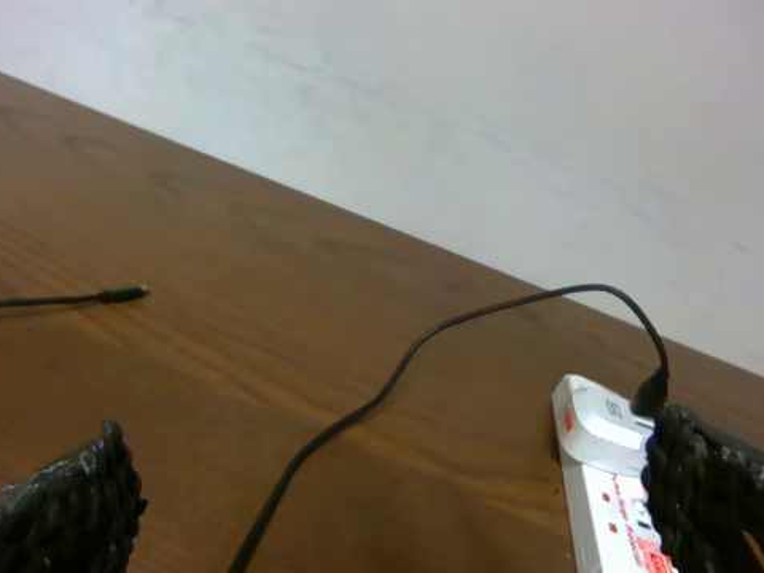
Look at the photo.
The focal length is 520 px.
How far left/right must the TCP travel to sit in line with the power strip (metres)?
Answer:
0.138 metres to the right.
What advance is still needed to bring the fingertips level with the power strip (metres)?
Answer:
0.183 metres.
